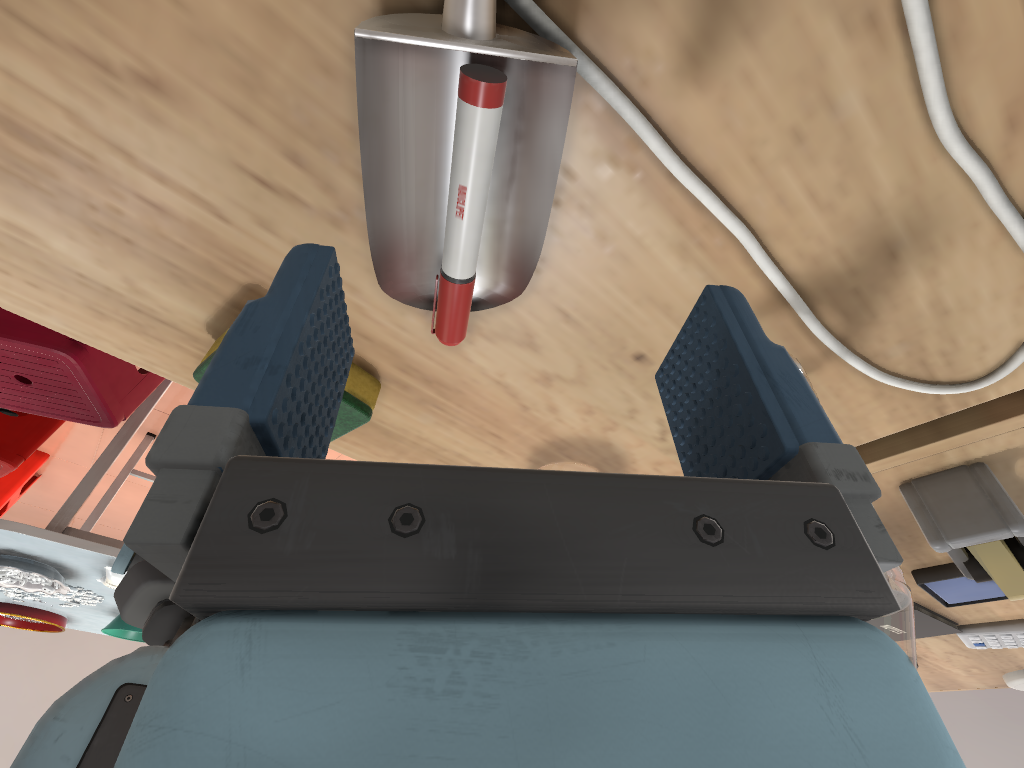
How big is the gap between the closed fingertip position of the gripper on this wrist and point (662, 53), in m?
0.125

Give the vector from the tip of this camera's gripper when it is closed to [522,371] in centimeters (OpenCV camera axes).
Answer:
(0.5, 1.0, 17.7)

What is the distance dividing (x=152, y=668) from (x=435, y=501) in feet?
2.276

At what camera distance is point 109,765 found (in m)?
0.469

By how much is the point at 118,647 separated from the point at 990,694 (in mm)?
4192

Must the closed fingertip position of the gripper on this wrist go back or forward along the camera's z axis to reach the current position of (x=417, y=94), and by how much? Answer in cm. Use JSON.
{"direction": "forward", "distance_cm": 4.5}

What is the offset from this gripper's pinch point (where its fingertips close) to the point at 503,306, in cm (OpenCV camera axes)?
(-0.7, -2.7, 13.6)

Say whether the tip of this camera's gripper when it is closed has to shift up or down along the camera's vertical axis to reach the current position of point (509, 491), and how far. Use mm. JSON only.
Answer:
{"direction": "down", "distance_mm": 34}

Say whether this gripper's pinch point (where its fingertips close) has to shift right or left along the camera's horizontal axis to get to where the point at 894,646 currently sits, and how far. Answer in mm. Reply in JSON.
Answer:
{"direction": "right", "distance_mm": 48}

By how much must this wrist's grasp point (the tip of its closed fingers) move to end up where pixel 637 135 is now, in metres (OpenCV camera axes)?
(0.051, -0.086, 0.062)

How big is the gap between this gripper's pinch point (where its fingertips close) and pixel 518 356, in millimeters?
166

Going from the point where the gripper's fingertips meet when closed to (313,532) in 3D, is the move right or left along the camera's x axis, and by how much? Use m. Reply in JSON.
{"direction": "left", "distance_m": 0.028}

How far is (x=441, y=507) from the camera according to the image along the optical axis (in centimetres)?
6.4

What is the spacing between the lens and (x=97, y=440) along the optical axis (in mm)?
1986

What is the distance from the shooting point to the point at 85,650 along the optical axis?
9.149 ft

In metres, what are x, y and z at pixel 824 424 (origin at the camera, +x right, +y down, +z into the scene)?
(0.063, 0.008, 0.093)

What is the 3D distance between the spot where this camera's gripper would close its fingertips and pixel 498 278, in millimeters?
122

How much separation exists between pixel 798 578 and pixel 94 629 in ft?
7.383

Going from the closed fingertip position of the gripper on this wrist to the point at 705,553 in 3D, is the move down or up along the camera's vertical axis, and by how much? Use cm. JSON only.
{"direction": "down", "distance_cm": 4.2}

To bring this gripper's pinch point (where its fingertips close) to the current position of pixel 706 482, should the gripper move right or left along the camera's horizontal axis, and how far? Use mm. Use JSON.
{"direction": "right", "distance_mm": 29}
